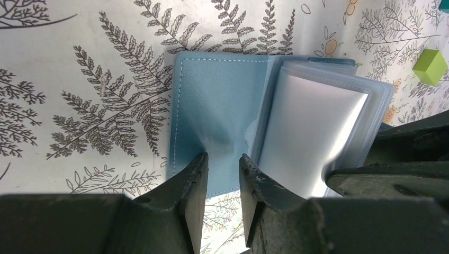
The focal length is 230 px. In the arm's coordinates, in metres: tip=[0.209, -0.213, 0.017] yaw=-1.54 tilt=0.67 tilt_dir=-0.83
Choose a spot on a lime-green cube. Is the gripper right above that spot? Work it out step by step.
Lime-green cube: at (431, 65)
Spot straight below the gripper: (216, 152)
Gap right in the picture: about 0.257 m
Gap up in the picture: about 0.037 m
Picture right, in the arm's axes = (cos(yaw), sin(yaw)) = (cos(-1.54), sin(-1.54)) = (0.031, -1.000)
Picture up, in the arm's axes = (-sin(yaw), cos(yaw)) = (1.000, 0.031)
Move = gap right * picture right + gap up * picture up = 0.257 * (0.031, -1.000) + 0.037 * (1.000, 0.031) = (0.045, -0.256) m
Goal = tip + move = (0.209, -0.213) + (0.045, -0.256) = (0.254, -0.469) m
Length of the move = sqrt(0.045^2 + (-0.256)^2) = 0.260 m
Lined up (within 0.02 m)? 0.260 >= 0.02, so no
